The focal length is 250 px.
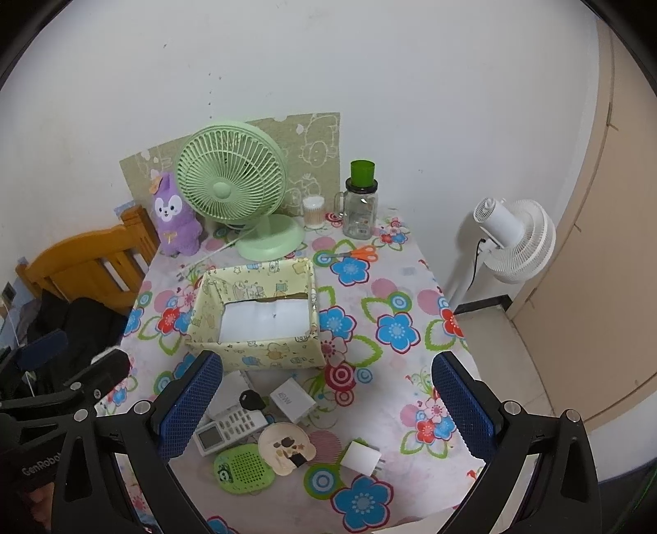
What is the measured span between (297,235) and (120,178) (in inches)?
21.91

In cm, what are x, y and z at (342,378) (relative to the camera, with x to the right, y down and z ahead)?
(2.5, 15.6, 38.3)

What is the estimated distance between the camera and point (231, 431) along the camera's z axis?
1.002 feet

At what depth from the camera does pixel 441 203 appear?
0.74m

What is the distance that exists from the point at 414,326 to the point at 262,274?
0.29 meters

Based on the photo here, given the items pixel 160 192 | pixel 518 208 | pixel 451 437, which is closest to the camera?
pixel 451 437

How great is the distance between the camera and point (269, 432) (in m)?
0.31

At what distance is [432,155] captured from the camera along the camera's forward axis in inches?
23.94

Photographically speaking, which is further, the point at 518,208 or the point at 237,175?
the point at 518,208

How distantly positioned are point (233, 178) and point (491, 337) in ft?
4.77

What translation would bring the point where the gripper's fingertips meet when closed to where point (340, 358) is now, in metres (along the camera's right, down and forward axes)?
(0.022, 0.092, 0.278)

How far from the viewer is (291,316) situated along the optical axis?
1.508 ft

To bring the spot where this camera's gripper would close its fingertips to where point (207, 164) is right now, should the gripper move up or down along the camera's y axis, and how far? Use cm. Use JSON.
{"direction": "up", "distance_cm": 23.0}

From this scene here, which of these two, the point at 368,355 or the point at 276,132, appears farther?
the point at 276,132

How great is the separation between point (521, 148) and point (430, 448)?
921 millimetres

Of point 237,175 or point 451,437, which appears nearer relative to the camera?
point 451,437

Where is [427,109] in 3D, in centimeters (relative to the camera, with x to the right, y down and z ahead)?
(26.1, -44.6, 50.6)

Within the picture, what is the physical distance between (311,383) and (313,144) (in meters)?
0.53

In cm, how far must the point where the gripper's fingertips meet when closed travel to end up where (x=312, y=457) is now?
26.5

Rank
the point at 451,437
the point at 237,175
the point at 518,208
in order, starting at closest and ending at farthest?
the point at 451,437
the point at 237,175
the point at 518,208

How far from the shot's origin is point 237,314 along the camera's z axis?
465mm

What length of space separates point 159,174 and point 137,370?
1.607 ft

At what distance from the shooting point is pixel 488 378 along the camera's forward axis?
1.05 metres

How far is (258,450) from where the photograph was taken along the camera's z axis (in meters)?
0.30

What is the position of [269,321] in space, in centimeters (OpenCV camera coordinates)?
(-10.6, 7.4, 45.6)

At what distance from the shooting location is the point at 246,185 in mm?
389

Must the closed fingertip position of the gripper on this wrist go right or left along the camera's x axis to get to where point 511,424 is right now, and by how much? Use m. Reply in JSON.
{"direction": "right", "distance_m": 0.058}
